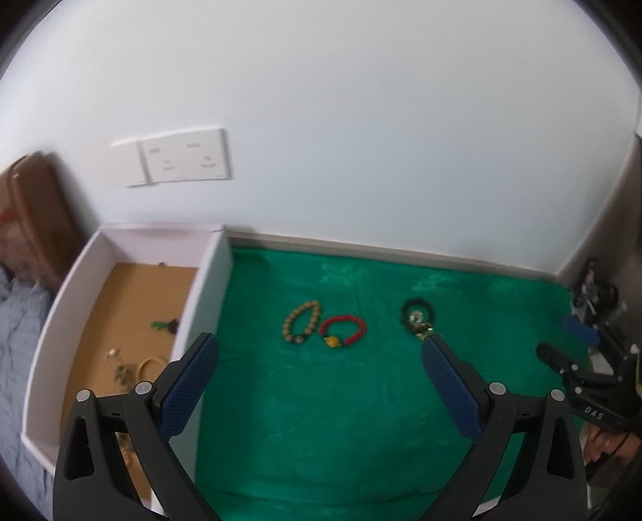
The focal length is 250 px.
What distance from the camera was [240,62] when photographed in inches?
9.25

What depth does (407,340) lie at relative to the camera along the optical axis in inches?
15.07

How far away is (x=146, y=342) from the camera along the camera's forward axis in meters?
0.330

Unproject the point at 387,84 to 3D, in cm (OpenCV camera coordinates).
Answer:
(9.2, -23.7, 25.4)

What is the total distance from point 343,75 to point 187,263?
41.8 cm

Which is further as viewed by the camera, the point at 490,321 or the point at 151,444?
the point at 490,321

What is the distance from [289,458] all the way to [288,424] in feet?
0.165

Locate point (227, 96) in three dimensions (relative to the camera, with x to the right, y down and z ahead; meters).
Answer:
(-0.126, -0.234, 0.272)

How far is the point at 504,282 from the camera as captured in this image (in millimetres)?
471

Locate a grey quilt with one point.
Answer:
[16, 321]

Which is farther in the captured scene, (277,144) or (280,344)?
(280,344)

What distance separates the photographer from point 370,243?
46.1 cm

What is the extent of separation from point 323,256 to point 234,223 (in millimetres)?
179

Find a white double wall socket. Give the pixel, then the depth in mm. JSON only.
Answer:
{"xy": [185, 163], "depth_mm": 342}

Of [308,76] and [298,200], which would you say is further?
[298,200]

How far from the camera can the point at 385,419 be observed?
0.294 meters

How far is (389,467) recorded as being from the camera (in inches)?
9.63

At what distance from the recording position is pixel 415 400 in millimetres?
313

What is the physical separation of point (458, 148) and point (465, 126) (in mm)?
39
